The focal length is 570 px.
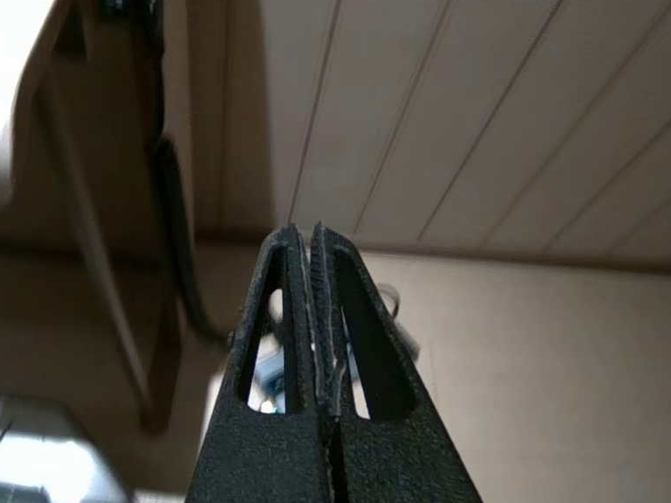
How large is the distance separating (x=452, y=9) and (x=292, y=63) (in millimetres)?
203

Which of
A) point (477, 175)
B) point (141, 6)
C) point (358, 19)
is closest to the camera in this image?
point (141, 6)

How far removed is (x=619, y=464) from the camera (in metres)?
0.99

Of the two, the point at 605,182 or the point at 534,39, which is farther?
the point at 605,182

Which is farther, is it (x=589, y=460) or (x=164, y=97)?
(x=589, y=460)

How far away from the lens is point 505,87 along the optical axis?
776mm

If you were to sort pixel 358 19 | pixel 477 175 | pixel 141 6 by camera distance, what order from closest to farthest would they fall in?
1. pixel 141 6
2. pixel 358 19
3. pixel 477 175

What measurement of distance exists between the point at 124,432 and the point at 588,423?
788mm

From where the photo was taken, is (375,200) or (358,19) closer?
(358,19)

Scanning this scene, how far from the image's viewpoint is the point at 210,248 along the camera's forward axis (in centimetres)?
108.5

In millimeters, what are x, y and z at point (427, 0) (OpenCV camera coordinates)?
(101, -285, 663)

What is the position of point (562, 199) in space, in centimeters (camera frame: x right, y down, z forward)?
(36.7, -8.6, 98.3)

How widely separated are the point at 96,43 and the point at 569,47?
1.862 feet

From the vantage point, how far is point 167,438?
91.4 centimetres

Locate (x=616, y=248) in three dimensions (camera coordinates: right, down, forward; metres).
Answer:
(0.508, -0.006, 1.109)

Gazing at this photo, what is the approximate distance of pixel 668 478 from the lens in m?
0.99

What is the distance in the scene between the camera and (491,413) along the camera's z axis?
39.13 inches

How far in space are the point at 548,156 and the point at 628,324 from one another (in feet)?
1.37

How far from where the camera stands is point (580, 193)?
96.7 cm

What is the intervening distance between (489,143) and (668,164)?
268mm

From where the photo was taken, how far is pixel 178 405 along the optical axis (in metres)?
0.94

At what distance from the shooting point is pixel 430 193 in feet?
3.22

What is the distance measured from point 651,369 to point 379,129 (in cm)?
66.9
